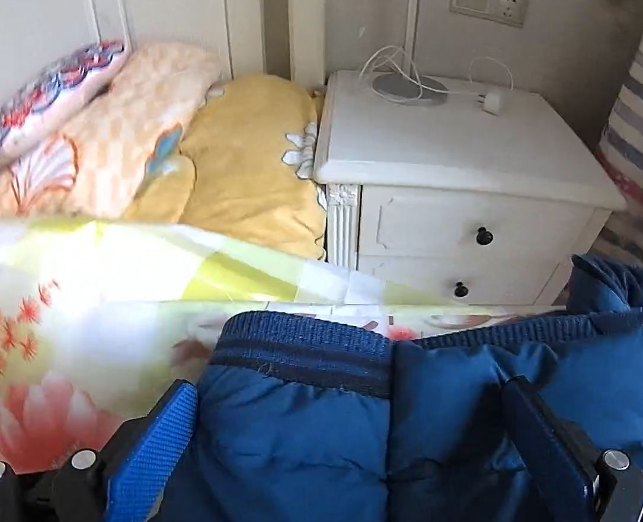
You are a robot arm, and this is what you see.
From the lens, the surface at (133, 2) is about 58.2cm away.
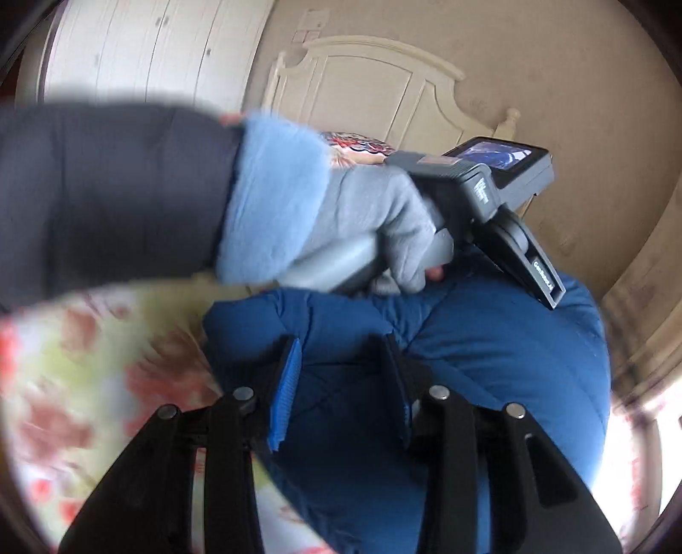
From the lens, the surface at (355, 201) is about 13.9cm away.
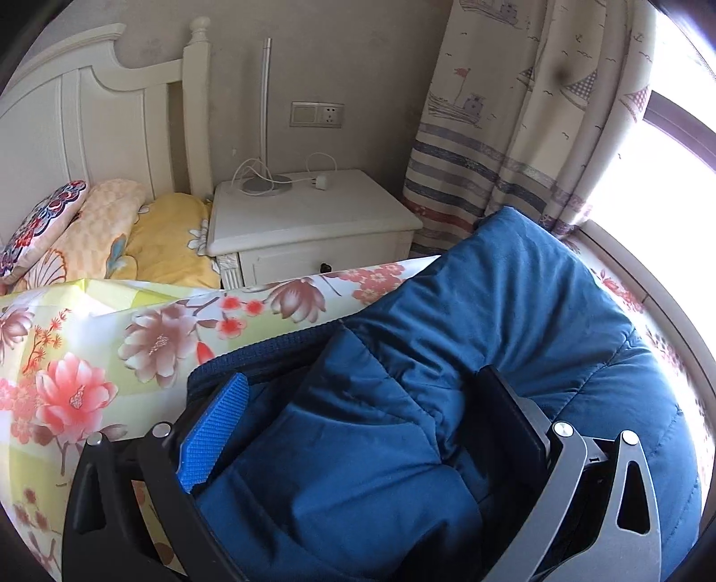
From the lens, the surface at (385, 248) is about 72.7cm away.
